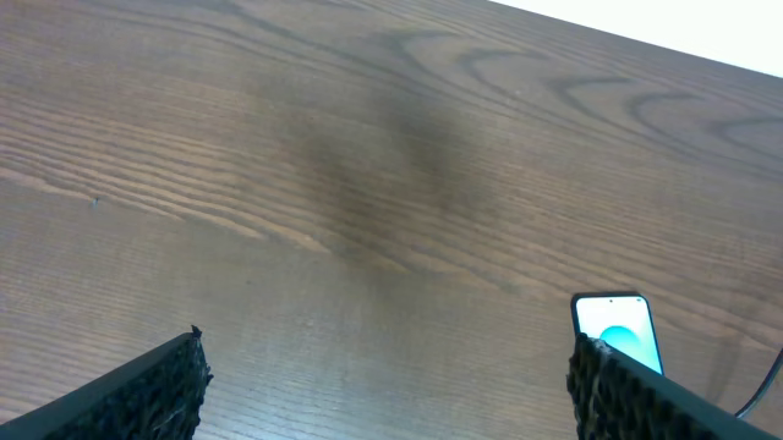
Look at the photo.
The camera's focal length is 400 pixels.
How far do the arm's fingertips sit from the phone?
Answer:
34.7 cm
